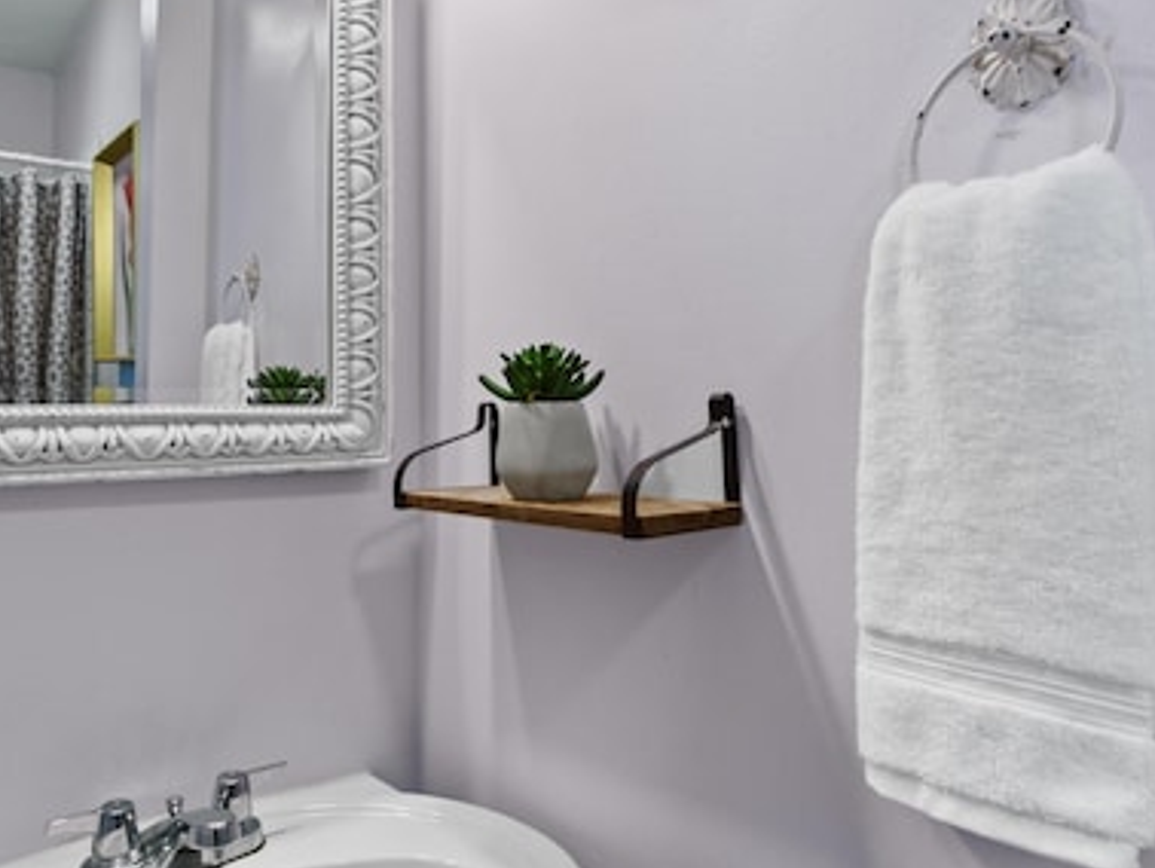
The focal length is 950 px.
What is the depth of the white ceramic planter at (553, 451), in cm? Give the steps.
Opposite edges: (495, 452), (598, 452)
Physical size: about 10.1 cm
Size in the image = 598 - 495 = 103 px
Depth = focal length * physical size / size in the image = 950 * 10.1 / 103 = 93.2 cm
